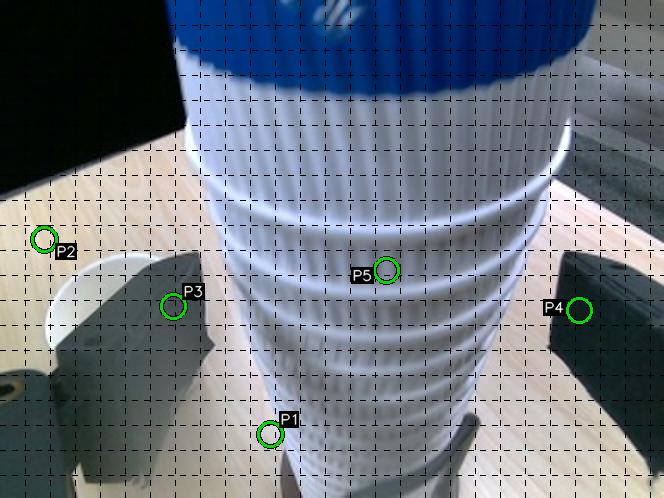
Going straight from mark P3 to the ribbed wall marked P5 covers 0.04 m.
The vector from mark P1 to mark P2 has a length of 0.31 m.
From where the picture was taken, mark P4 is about 0.09 m away.
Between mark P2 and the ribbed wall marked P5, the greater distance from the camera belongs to mark P2.
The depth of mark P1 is 0.30 m.
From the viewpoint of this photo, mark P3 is 0.08 m away.
